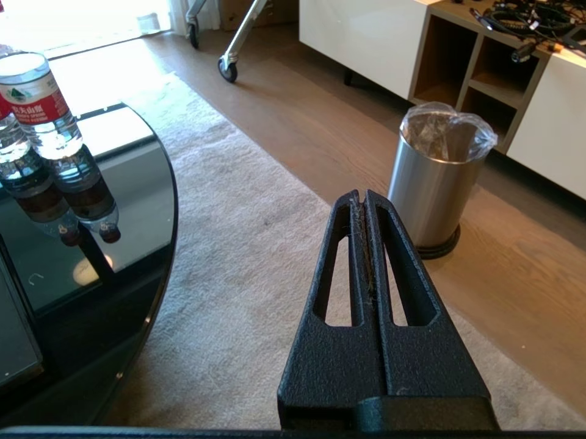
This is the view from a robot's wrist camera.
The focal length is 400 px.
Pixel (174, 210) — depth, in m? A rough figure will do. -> 0.52
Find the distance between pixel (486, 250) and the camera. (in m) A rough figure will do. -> 1.01
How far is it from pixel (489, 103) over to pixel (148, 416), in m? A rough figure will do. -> 1.25
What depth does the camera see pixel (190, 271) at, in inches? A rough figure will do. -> 39
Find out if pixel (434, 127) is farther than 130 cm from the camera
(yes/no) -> No.
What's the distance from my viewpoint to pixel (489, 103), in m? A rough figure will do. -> 1.23
